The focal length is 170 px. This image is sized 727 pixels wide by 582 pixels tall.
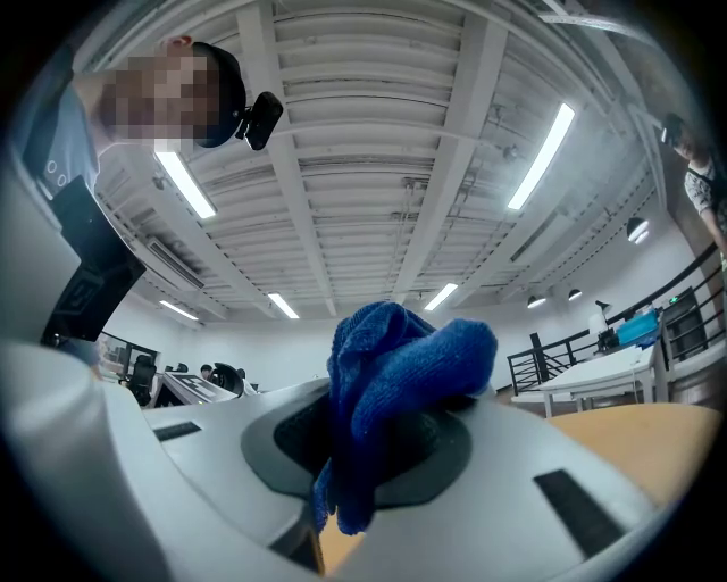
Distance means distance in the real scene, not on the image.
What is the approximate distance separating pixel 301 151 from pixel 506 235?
10.796 ft

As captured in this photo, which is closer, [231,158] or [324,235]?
[231,158]

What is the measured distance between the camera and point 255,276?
3077 millimetres

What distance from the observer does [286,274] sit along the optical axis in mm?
3106

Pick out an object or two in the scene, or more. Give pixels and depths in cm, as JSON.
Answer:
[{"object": "blue cloth", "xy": [392, 397], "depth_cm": 6.8}]

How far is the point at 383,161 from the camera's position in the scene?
1491 millimetres

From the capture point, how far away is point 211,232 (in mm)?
2006

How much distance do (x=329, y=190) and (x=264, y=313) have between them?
3687 millimetres

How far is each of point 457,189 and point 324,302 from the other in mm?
3640

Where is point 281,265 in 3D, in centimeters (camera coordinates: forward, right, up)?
(285.0, -143.2, 41.6)

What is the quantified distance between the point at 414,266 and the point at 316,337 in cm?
271.6

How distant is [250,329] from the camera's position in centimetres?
393.3

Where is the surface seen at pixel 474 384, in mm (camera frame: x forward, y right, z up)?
(66, 52, -45)

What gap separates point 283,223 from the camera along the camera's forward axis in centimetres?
208.8

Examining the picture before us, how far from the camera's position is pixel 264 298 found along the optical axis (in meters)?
3.735

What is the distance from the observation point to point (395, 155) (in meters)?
1.431

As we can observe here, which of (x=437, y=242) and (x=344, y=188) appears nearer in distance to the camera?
(x=344, y=188)

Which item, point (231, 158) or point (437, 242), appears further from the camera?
point (437, 242)
